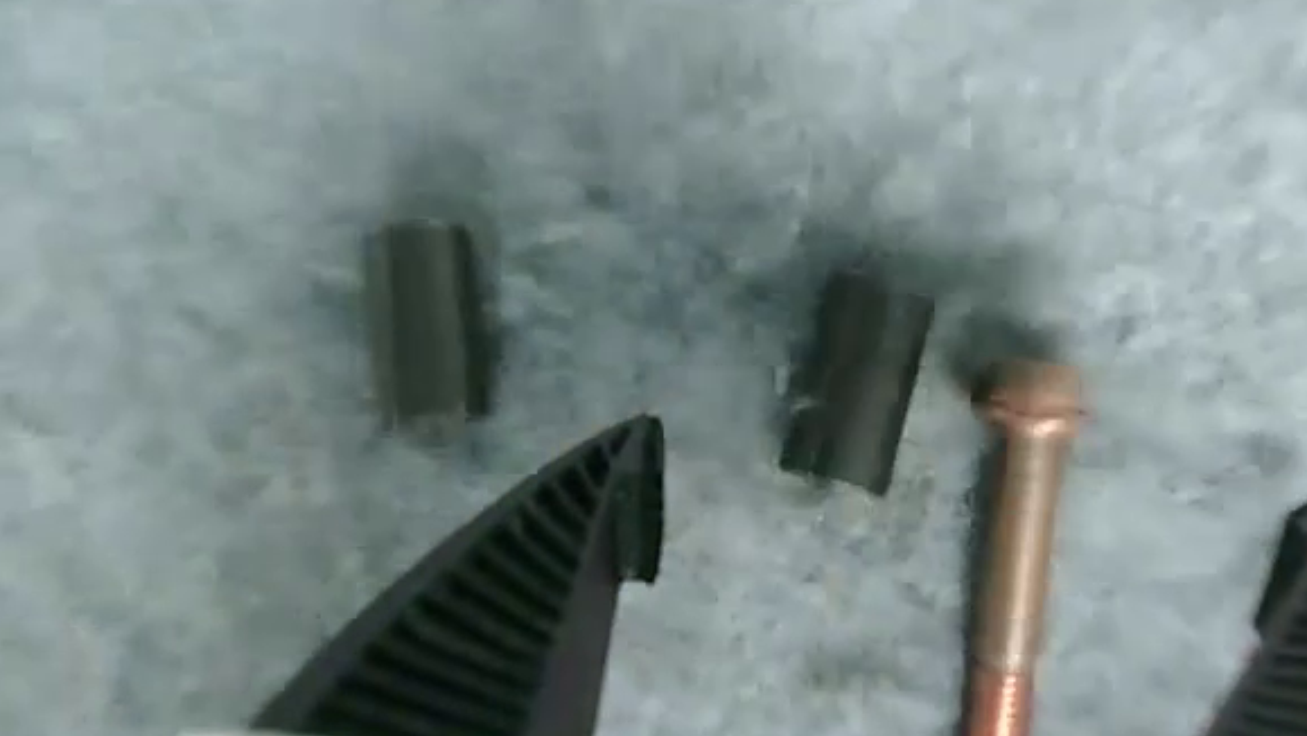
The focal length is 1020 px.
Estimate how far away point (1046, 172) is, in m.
0.17
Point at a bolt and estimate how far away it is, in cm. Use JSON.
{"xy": [1016, 554], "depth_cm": 15.2}
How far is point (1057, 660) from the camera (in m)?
0.15
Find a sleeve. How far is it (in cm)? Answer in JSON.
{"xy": [854, 375], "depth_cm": 15.7}
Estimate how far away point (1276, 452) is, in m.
0.16
